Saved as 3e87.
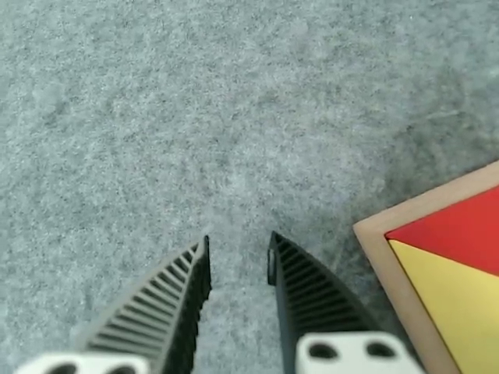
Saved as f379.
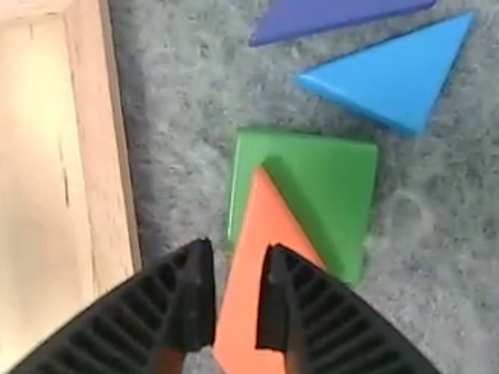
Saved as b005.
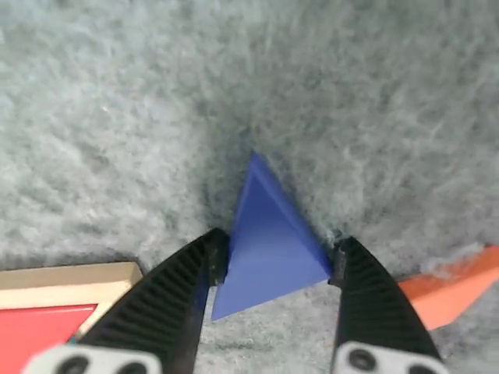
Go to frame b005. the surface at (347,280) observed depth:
0.099 m.
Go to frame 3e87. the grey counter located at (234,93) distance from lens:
0.193 m.
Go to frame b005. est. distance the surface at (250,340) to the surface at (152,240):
0.067 m.
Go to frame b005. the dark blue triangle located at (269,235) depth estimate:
0.108 m.
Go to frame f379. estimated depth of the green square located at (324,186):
0.172 m.
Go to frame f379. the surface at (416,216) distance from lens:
0.181 m.
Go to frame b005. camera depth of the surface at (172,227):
0.113 m.
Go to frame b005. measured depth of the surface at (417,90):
0.089 m.
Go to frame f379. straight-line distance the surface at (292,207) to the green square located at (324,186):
0.010 m.
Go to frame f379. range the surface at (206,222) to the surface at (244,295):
0.023 m.
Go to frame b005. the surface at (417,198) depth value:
0.108 m.
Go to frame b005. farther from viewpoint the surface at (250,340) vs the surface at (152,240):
The surface at (250,340).
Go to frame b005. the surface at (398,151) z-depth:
0.099 m.
